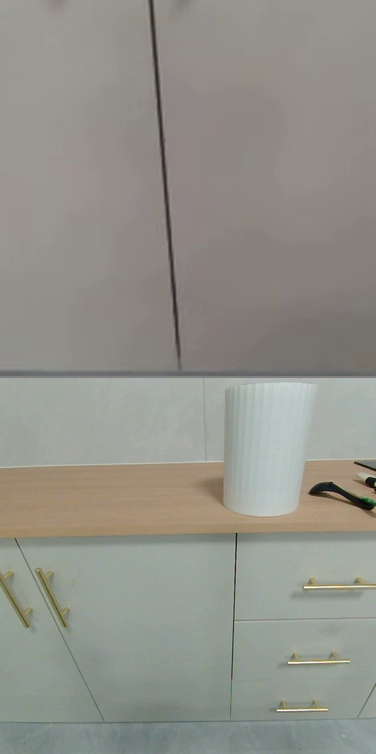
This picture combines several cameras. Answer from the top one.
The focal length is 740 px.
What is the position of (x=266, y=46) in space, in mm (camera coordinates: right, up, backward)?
(53, 96, -501)

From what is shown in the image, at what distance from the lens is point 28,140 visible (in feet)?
1.83

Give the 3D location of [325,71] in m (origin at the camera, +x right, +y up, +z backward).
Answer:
(0.095, 0.081, -0.512)

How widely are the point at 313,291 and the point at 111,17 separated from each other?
317 mm

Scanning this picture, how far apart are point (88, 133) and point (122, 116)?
0.03 m

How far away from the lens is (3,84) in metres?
0.53

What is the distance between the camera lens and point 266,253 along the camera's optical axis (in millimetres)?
633

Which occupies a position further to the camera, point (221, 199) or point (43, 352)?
point (43, 352)

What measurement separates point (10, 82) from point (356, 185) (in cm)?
27.5

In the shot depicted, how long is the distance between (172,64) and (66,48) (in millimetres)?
73

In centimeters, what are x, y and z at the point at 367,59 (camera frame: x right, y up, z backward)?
(12.4, 8.8, -50.6)

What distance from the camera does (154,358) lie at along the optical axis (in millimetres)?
732

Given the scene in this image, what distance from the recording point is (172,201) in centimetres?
59.5

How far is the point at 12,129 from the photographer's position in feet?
1.81

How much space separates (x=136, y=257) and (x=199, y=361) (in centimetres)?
16.1

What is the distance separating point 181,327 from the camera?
700 mm

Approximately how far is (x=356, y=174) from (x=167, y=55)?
0.586 feet

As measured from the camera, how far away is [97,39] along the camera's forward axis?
1.641 ft

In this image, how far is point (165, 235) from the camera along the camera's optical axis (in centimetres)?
62.0
